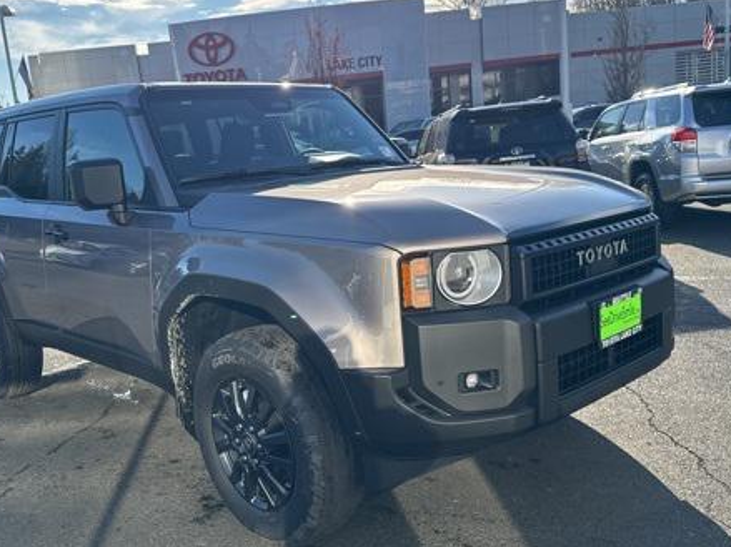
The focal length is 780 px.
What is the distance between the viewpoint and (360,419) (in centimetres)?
287

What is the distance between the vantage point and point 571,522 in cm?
339

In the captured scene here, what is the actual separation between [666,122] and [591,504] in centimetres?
763

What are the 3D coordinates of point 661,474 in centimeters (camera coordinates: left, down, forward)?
(-140, 95, 379)

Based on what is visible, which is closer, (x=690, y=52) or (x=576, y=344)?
(x=576, y=344)

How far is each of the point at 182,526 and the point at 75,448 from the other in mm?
1301

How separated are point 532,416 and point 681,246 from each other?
24.4 ft

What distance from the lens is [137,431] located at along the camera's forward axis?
4702 millimetres

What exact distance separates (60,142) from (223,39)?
29142 mm

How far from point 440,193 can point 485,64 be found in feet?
126

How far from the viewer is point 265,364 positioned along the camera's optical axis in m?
3.09

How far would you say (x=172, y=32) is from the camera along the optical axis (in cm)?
3179

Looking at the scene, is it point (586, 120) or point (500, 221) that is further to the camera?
point (586, 120)

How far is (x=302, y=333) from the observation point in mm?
2967

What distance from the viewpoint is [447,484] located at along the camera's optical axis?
150 inches

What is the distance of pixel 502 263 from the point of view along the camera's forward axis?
2852 mm

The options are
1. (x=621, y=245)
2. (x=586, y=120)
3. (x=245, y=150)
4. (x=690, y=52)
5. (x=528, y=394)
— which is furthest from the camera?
(x=690, y=52)

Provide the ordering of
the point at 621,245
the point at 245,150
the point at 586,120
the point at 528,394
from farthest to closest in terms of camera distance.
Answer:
the point at 586,120 > the point at 245,150 > the point at 621,245 > the point at 528,394

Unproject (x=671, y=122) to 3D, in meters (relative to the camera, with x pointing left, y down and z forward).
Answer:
(-3.80, -1.89, 9.89)

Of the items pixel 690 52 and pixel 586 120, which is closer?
pixel 586 120

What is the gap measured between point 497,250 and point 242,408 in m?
1.30

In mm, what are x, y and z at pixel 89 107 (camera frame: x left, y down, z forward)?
(1521, -917, 4215)

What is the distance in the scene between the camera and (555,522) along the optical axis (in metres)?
3.40
